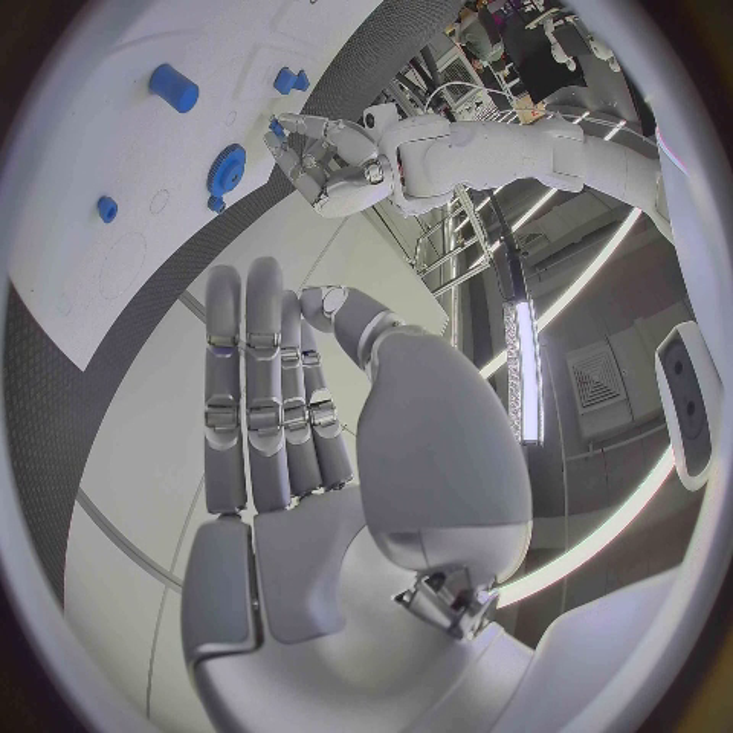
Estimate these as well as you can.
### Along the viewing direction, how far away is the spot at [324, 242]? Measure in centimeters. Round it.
Approx. 135 cm.

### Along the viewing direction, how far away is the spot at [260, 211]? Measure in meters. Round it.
Approx. 0.41 m.

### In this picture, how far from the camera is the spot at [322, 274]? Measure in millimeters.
Approx. 1345 mm.

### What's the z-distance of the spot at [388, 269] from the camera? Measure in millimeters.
Approx. 1477 mm.

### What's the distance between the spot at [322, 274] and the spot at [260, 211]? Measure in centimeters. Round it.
Approx. 96 cm.

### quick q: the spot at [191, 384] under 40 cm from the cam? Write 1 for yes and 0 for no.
0

